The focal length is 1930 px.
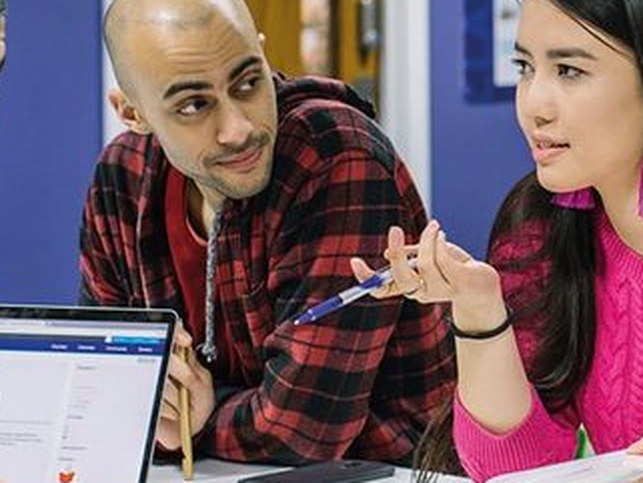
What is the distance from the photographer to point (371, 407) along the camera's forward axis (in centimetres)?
289

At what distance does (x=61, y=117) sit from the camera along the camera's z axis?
5.20 metres

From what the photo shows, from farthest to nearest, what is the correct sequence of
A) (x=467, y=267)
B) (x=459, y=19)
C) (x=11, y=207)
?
1. (x=459, y=19)
2. (x=11, y=207)
3. (x=467, y=267)

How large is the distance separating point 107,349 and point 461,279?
47 cm

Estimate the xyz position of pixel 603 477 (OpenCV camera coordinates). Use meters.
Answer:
(0.29, 0.24, 1.94)

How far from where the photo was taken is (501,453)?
98.9 inches

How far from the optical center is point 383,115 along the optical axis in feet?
19.6

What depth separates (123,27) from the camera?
2.82 meters

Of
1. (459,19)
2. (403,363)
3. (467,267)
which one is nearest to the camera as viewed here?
(467,267)

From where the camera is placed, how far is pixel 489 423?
2.52 meters

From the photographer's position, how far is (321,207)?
2.80 metres

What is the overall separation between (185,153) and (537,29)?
2.00 feet

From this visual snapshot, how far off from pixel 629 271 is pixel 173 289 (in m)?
0.76

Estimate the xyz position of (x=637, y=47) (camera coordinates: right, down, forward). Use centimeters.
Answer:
(39, -24, 237)

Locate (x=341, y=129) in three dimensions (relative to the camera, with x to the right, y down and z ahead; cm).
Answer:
(3, -17, 285)

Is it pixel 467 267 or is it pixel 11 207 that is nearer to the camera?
pixel 467 267

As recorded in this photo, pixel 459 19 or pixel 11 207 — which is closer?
pixel 11 207

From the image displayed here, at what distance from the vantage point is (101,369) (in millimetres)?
2500

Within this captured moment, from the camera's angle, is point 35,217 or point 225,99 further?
point 35,217

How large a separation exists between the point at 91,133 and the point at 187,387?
8.76 feet

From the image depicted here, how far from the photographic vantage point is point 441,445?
2568mm

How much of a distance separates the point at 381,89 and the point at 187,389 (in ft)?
11.2

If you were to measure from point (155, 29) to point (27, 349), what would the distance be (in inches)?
20.8
